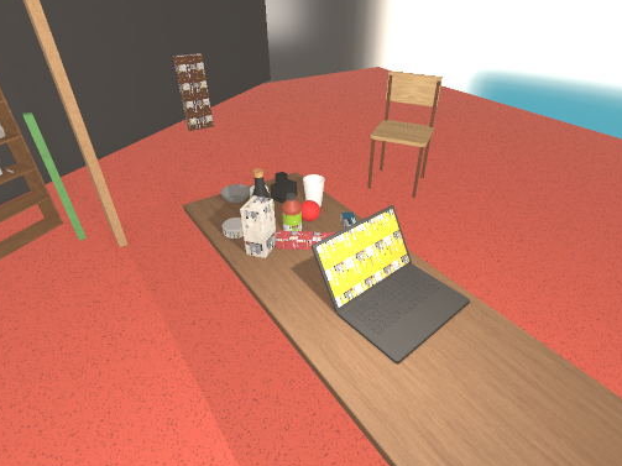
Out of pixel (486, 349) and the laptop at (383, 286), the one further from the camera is the laptop at (383, 286).
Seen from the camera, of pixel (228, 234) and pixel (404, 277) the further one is pixel (228, 234).
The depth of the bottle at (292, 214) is 127 cm.
